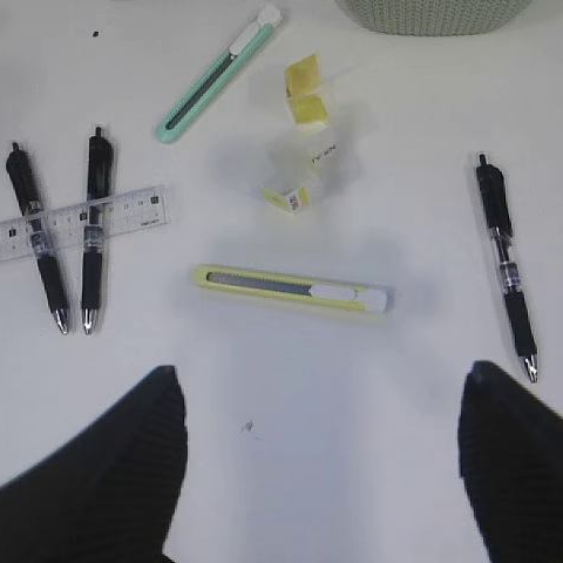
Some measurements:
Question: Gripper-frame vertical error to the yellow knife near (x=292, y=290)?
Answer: down by 3.8 inches

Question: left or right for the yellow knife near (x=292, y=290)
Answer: left

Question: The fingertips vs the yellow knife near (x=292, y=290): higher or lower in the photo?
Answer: lower

